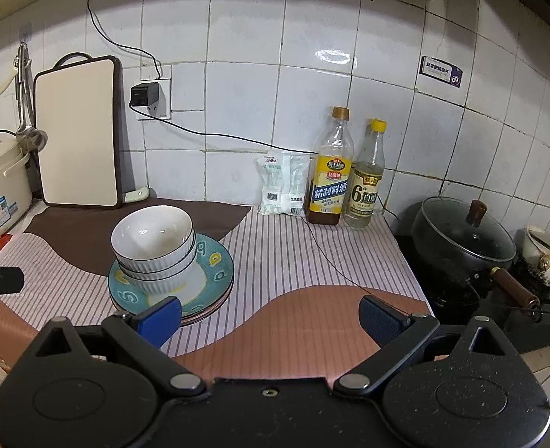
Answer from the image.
> Is it the point at column 321, row 181 or the point at column 369, row 384 that's farther from the camera?
A) the point at column 369, row 384
B) the point at column 321, row 181
B
> Distance of the point at column 471, row 264 from the lens?
A) 4.2 inches
B) 35.4 inches
C) 17.4 inches
D) 8.5 inches
C
> Checking: how far is the point at column 209, row 89 from my camera right now?
A) 21.6 inches
B) 10.0 inches
C) 4.6 inches
A
